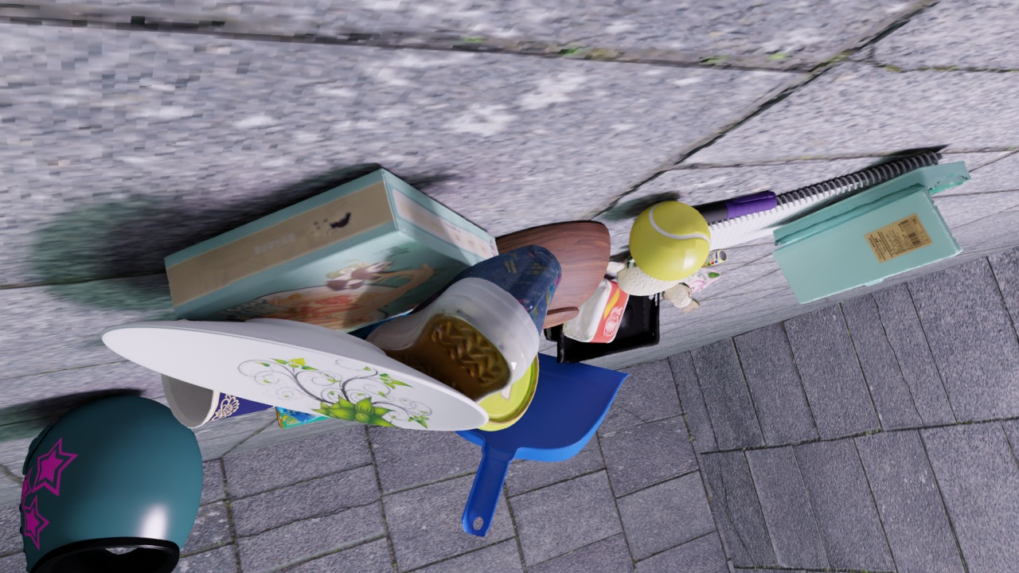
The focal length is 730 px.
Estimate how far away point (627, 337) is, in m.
0.94
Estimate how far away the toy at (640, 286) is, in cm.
77.6
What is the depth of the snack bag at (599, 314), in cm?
86.2
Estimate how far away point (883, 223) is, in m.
0.68
